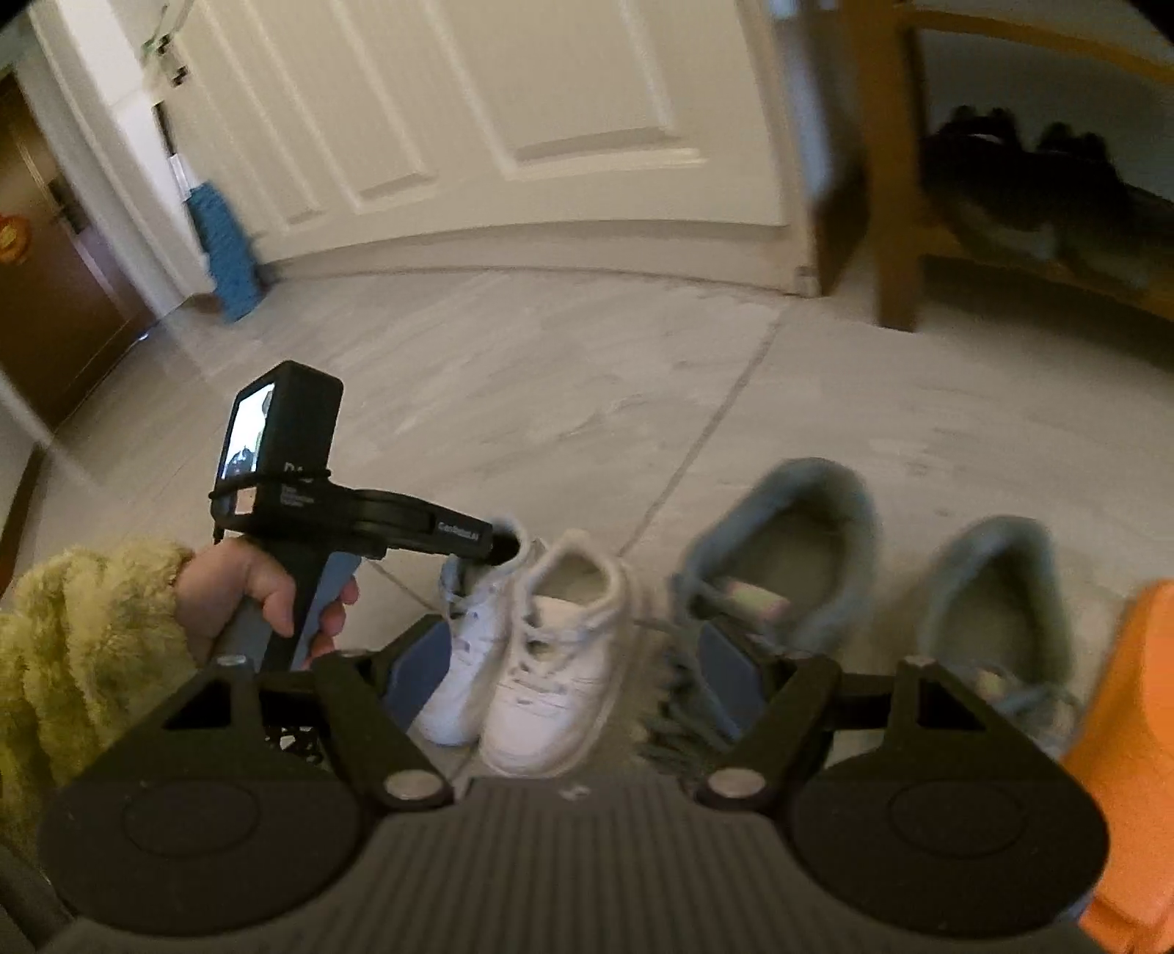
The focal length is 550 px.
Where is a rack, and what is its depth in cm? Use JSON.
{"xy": [910, 227], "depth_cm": 31.8}
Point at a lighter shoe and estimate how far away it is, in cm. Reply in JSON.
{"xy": [560, 684], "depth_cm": 26.4}
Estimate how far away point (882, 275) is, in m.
0.366
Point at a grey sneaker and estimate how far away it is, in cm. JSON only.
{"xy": [992, 621], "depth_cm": 19.0}
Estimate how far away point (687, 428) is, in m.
0.404
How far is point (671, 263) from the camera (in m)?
0.527
